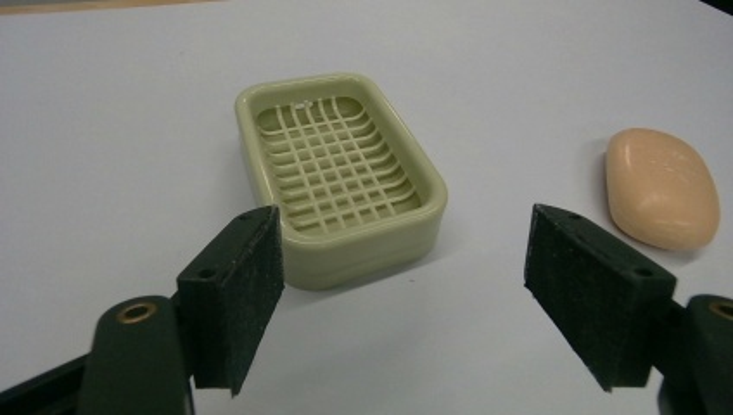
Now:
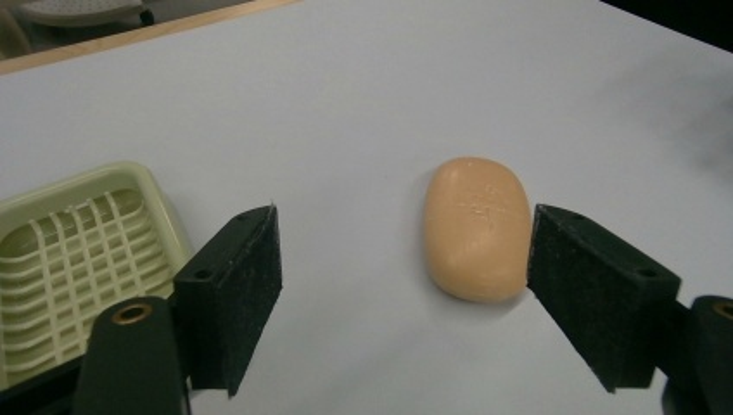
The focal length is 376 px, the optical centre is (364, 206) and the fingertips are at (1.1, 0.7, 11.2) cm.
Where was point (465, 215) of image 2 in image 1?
[657, 171]
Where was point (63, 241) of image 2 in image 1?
[300, 127]
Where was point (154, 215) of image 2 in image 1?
[386, 120]
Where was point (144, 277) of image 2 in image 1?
[374, 167]
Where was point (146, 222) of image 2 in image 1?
[367, 126]
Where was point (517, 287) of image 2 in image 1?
[703, 240]
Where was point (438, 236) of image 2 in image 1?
[629, 184]
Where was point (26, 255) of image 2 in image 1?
[274, 131]
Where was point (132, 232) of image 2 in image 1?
[355, 131]
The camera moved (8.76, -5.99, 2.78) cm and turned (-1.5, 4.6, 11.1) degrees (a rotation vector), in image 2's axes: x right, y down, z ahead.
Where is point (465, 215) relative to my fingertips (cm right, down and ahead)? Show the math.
Match in image 1: (657, 171)
Lens distortion: small
Without the rotation = (657, 171) rotated by (1.5, -4.6, -11.1) degrees = (600, 113)
Shift in x = 600 - 465 = 135 px
Pixels from centre = 600 - 364 = 236 px
Depth = (focal length * move right - pixels from centre * move ahead) / shift = (376 * 8.76 - 236 * 2.78) / 135 = (3293.76 - 656.08) / 135 = 2637.68 / 135 = 19.5 cm
Right of the camera = (x - centre x) * depth / focal length = (465 - 364) * 19.5 / 376 = 5.2 cm
Down from the camera = (y - centre y) * depth / focal length = (215 - 206) * 19.5 / 376 = 0.5 cm
From the fingertips = (right, down, depth) - fingertips = (5.2, 0.5, 19.5) - (1.1, 0.7, 11.2) = (4.1, -0.2, 8.3) cm
Between the fingers? no
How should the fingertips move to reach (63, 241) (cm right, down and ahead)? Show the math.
Match in image 1: (300, 127)
Lens distortion: small
Without the rotation = (300, 127) rotated by (1.5, -4.6, -11.1) degrees = (253, 132)
Shift in x = 253 - 63 = 190 px
Pixels from centre = 253 - 364 = -111 px
Depth = (focal length * move right - pixels from centre * move ahead) / shift = (376 * 8.76 - (-111) * 2.78) / 190 = (3293.76 - (-308.58)) / 190 = 3602.34 / 190 = 19.0 cm
Right of the camera: about -15.5 cm
Down from the camera: about 1.8 cm
From the fingertips = (right, down, depth) - fingertips = (-15.5, 1.8, 19.0) - (1.1, 0.7, 11.2) = (-16.6, 1.1, 7.8) cm
Between the fingers? no
